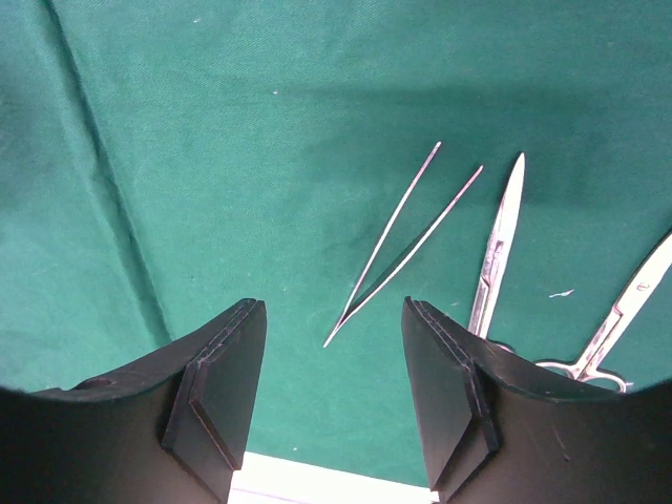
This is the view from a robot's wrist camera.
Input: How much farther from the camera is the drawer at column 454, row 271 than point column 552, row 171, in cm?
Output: I'd need a view that shows the drawer, and this one doesn't.
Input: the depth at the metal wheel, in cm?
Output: I can't spot any metal wheel.
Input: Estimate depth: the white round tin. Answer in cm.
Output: I'd need a view that shows the white round tin, and this one doesn't.
